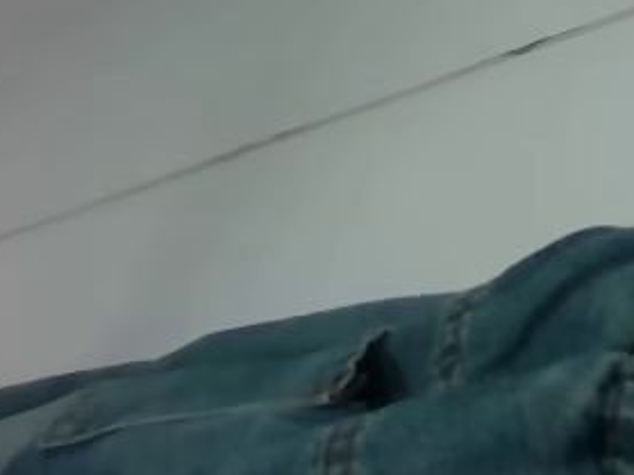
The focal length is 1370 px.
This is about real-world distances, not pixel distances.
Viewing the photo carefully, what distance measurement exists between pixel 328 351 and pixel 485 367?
0.233 feet

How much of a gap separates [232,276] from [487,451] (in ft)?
0.769

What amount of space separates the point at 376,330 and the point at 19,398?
0.174 m

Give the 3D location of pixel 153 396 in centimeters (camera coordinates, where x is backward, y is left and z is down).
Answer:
(-37.0, 4.3, 4.2)

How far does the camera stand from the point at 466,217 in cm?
40.7

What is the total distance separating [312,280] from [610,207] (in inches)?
4.28

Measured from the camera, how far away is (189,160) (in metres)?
0.562

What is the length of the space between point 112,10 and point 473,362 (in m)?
0.542

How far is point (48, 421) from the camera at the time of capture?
402mm

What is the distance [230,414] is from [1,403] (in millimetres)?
159

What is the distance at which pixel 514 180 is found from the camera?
40.4 centimetres

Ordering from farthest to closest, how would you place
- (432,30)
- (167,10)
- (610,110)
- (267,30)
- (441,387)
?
(167,10), (267,30), (432,30), (610,110), (441,387)

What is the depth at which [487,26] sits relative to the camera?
1.586ft

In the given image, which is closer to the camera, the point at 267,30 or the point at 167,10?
the point at 267,30

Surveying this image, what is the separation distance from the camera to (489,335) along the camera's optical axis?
278 millimetres

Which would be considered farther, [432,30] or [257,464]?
[432,30]

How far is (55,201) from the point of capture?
0.622 m

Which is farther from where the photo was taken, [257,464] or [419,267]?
[419,267]

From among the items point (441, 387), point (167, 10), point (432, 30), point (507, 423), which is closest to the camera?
point (507, 423)

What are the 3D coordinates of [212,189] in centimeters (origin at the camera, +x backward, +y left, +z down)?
(-53.0, 4.0, -1.8)

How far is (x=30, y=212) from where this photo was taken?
63.1 cm

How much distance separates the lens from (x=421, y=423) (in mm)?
262

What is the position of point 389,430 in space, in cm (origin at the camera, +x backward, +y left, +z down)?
(-26.7, -1.4, 3.7)
